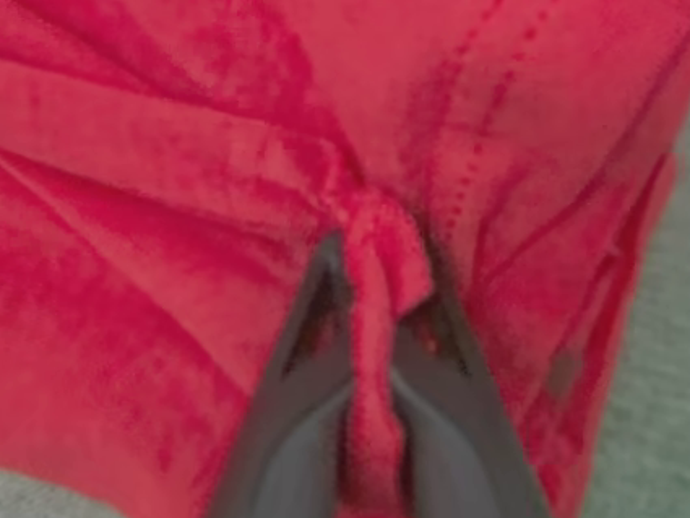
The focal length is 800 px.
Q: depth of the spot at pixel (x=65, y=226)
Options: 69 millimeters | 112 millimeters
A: 112 millimeters
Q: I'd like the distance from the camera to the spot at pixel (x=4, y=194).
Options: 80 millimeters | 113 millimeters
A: 113 millimeters
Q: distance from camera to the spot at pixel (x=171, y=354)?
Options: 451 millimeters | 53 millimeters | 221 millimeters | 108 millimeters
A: 108 millimeters
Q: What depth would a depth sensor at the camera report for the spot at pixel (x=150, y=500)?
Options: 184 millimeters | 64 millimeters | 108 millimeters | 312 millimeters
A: 108 millimeters
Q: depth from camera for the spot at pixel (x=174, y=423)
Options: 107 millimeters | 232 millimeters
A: 107 millimeters
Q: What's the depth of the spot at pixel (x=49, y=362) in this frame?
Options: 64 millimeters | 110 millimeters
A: 110 millimeters
